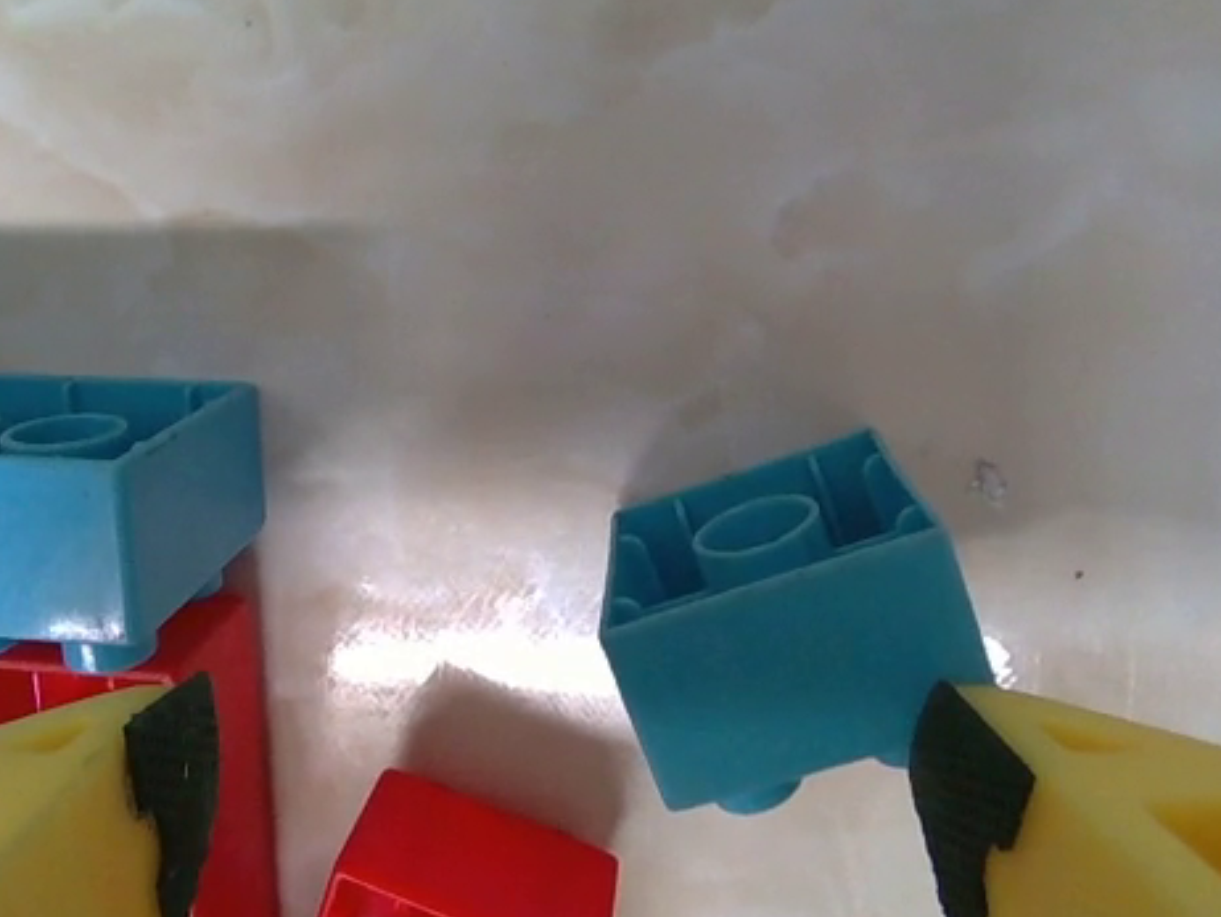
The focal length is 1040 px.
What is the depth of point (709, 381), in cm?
12.0
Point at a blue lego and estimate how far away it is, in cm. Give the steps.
Pixel: (788, 611)
Edges: (620, 682), (959, 573)
Apparent size = √((959 − 620)² + (682 − 573)²) = 356 px
Physical size ≈ 3.5 cm
Depth = focal length × physical size ÷ apparent size = 1040 × 3.5 ÷ 356 = 10.2 cm
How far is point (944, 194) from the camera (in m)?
0.113
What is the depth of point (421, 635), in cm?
13.1
